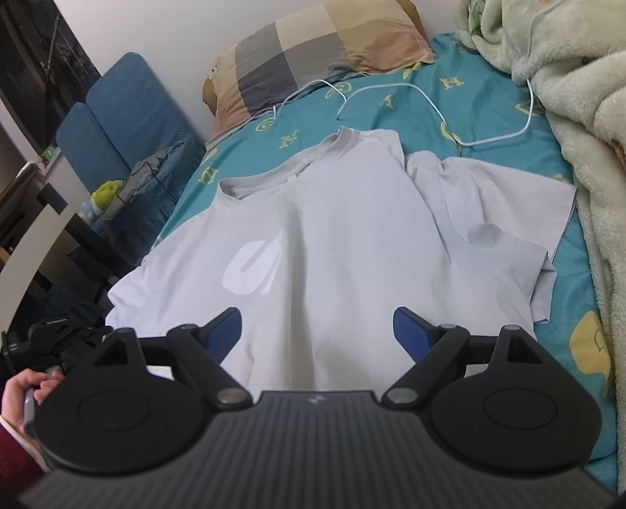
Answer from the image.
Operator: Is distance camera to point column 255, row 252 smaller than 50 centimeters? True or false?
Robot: true
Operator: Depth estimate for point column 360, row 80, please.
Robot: about 64.0 centimeters
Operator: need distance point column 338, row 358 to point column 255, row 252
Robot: about 15.7 centimeters
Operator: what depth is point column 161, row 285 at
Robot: about 35.9 centimeters
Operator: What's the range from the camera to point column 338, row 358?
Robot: about 19.6 centimeters
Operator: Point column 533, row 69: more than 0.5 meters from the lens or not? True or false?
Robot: false
